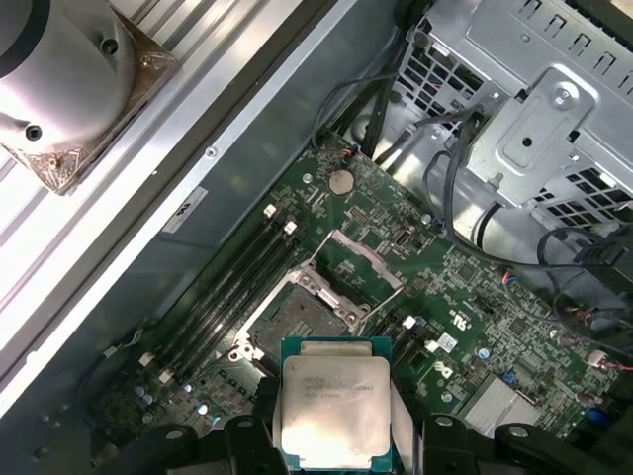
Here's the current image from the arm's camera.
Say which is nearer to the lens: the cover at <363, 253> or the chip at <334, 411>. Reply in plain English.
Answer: Of the two, the cover at <363, 253> and the chip at <334, 411>, the one nearest the camera is the chip.
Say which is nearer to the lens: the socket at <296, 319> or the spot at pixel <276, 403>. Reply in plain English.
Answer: Of the two, the socket at <296, 319> and the spot at pixel <276, 403>, the one nearest the camera is the spot at pixel <276, 403>.
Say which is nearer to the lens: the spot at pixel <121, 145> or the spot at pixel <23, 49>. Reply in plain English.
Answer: Of the two, the spot at pixel <121, 145> and the spot at pixel <23, 49>, the one nearest the camera is the spot at pixel <23, 49>.
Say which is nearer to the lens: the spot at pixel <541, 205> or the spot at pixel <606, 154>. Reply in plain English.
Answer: Of the two, the spot at pixel <541, 205> and the spot at pixel <606, 154>, the one nearest the camera is the spot at pixel <606, 154>.
